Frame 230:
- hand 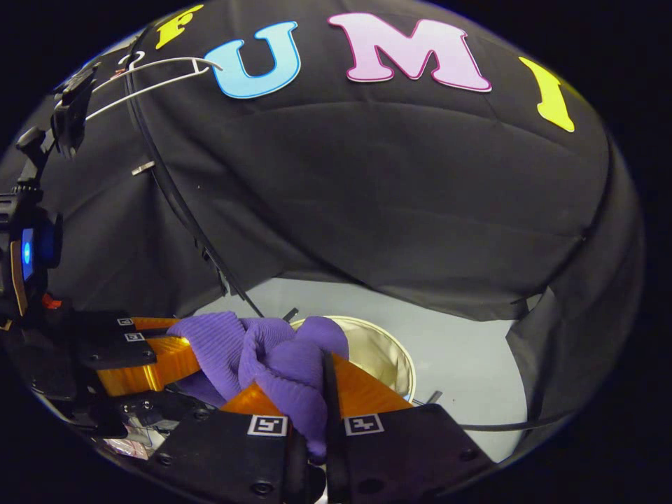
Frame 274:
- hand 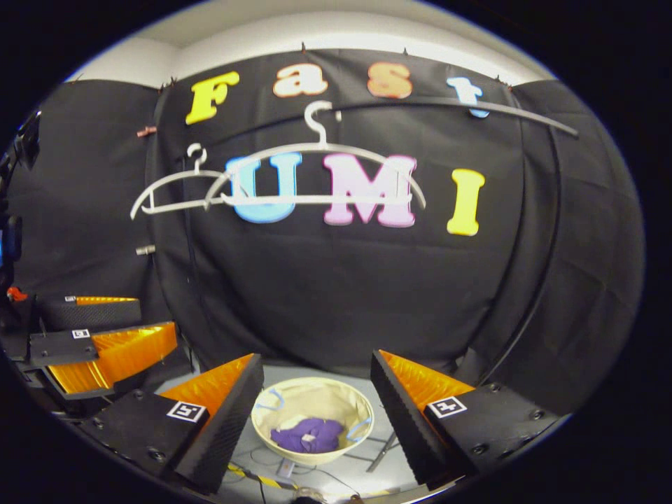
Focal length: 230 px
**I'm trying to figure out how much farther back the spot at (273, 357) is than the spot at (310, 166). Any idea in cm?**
about 34.2 centimeters

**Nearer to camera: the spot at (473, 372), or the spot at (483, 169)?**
the spot at (483, 169)

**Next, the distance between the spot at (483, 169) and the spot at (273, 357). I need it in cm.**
about 152.4 centimeters

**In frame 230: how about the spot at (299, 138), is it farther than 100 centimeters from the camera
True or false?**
false

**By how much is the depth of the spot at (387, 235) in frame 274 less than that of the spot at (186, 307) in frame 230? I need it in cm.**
17.8 centimeters

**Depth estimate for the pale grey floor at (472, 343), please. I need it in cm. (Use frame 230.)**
about 75.1 centimeters

